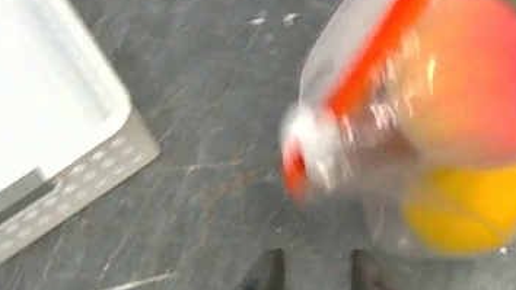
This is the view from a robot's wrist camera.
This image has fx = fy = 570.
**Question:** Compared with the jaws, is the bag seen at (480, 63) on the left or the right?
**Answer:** Confirmed: right.

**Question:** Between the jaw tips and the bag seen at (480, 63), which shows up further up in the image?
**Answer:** The bag seen at (480, 63) is further up in the image.

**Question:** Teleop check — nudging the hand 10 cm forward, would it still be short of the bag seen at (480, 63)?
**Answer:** nope

